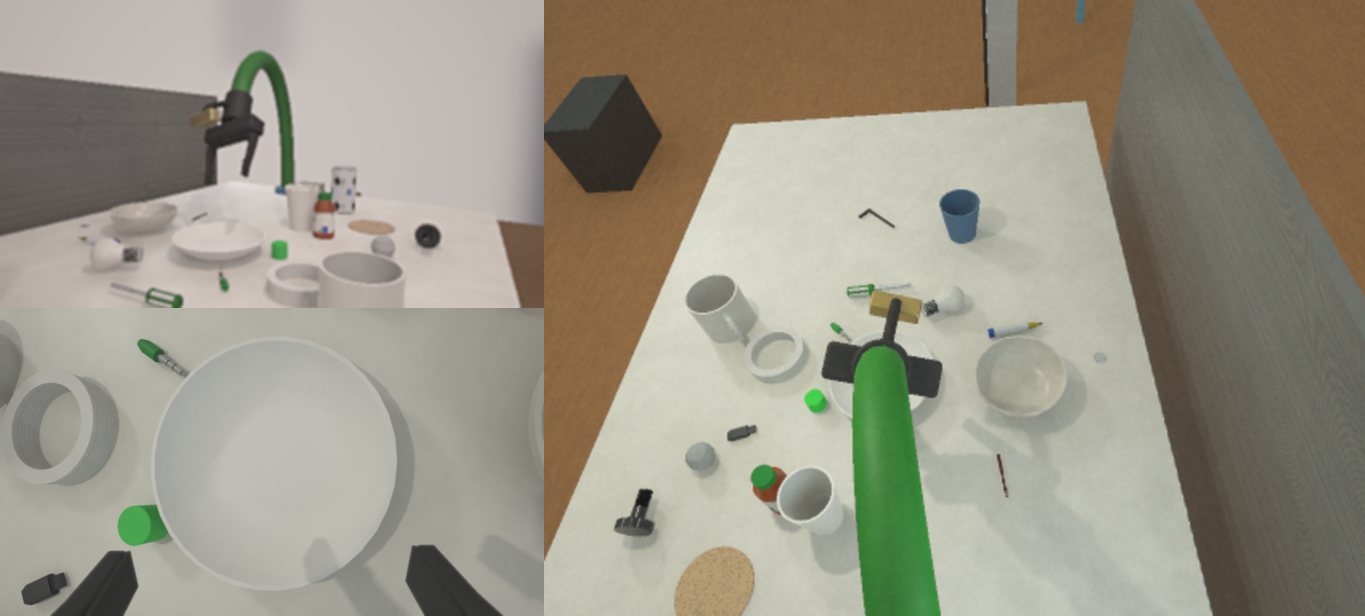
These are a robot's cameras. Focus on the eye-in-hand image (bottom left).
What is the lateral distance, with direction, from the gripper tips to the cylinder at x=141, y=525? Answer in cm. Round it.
10 cm to the left

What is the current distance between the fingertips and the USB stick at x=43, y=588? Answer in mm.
268 mm

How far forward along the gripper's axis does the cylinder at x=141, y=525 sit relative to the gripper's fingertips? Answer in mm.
113 mm

